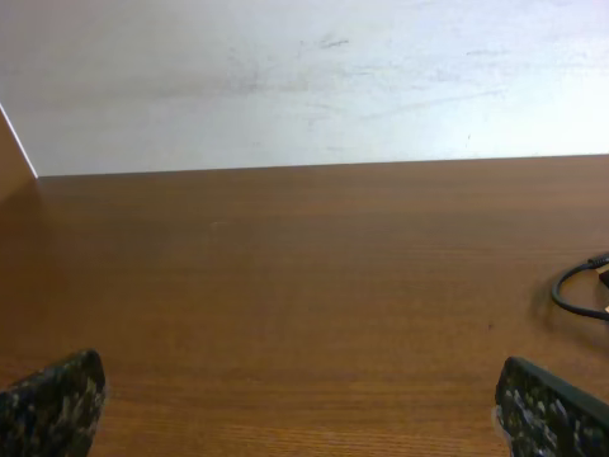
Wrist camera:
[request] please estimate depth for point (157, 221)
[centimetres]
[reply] 53.5 cm
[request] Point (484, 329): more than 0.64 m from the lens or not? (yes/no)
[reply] No
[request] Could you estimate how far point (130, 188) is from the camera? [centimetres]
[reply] 63.8 cm
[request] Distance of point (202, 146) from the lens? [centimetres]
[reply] 65.0 cm
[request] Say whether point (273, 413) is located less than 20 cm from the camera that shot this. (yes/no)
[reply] No
